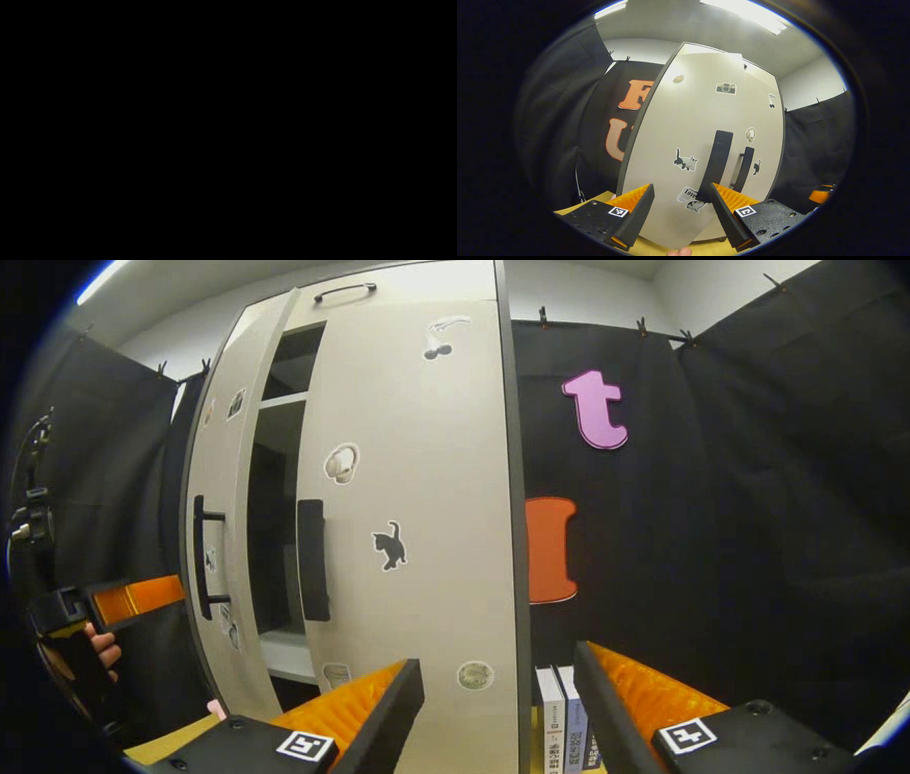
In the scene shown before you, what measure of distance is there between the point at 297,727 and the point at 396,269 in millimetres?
689

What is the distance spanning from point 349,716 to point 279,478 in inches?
28.19

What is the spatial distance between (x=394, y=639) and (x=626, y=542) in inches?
27.20

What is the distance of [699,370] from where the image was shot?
0.783m

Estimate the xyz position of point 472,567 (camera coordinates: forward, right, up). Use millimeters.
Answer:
(351, 19, -61)

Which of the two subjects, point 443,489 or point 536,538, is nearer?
point 443,489

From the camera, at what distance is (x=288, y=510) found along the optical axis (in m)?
0.702

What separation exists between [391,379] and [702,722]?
444 mm

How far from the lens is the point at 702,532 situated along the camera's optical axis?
0.760 m

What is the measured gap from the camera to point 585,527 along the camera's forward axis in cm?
80.4

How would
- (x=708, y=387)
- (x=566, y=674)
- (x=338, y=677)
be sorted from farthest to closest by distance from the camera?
(x=708, y=387) → (x=566, y=674) → (x=338, y=677)

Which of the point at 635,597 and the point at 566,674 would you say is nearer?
the point at 566,674

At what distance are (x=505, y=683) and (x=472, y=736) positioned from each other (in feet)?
0.331

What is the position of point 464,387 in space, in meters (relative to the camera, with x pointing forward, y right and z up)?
(0.375, 0.009, 0.178)

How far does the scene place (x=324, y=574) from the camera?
31.9 centimetres

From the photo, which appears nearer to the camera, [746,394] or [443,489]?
[443,489]

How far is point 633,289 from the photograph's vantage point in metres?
1.390

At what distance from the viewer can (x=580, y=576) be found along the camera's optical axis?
797 mm

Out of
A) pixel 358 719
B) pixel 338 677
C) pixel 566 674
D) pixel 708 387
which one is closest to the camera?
pixel 358 719

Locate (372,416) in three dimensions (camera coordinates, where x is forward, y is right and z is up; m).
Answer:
(0.375, -0.103, 0.136)

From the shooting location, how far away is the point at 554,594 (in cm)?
79.3

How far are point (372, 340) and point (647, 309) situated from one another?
1.950 meters

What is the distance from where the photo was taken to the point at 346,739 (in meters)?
0.078
